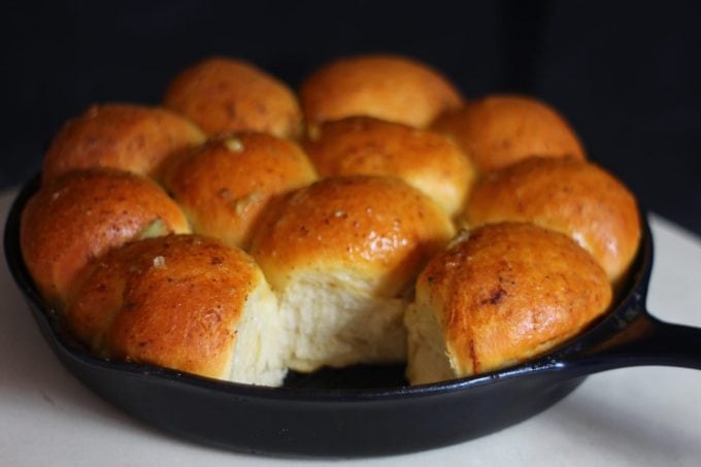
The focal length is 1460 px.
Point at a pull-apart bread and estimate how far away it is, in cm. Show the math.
Pixel: (324, 224)
Edge pixels: (25, 224), (638, 229)
Span in pixels = √((638 - 25)² + (229 - 224)²) = 613 px
Real span ≈ 24.1 cm
Distance from the camera = focal length × real span / span in pixels = 1460 × 24.1 / 613 = 57.4 cm
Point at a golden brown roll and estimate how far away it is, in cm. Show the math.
Pixel: (181, 309)
Edge pixels: (80, 287), (285, 336)
Span in pixels = √((285 - 80)² + (336 - 287)²) = 211 px
Real span ≈ 7.6 cm
Distance from the camera = focal length × real span / span in pixels = 1460 × 7.6 / 211 = 52.6 cm
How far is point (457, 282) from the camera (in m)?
0.530
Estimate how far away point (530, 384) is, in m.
0.514
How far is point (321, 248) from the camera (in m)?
0.555
